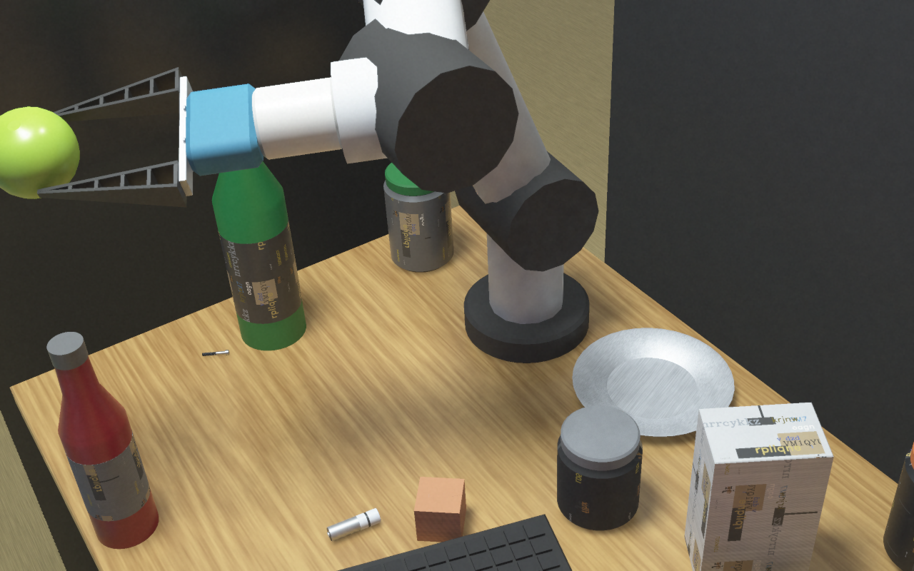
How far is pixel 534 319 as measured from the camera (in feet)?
4.071

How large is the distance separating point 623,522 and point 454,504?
0.160 meters

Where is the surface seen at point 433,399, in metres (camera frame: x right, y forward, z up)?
(-0.026, 1.207, -0.122)

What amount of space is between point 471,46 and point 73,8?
581 mm

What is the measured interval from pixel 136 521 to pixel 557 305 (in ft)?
1.630

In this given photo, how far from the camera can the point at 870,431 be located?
137.5 centimetres

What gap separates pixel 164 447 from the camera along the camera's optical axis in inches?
46.03

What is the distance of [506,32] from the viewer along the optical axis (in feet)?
13.393

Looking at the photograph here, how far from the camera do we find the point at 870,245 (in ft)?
4.134

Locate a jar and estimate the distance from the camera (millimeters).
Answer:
[417, 224], 1335 millimeters

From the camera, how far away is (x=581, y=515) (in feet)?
3.417

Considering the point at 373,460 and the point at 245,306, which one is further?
the point at 245,306

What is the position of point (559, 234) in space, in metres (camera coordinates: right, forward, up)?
(0.106, 1.161, 0.053)

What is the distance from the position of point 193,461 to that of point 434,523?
276 mm

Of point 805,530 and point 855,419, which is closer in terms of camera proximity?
point 805,530

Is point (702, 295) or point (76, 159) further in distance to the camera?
point (702, 295)

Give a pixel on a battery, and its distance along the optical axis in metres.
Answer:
(353,524), 1.059 metres

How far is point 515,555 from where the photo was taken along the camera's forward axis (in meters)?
1.016

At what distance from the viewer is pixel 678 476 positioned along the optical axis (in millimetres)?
1103
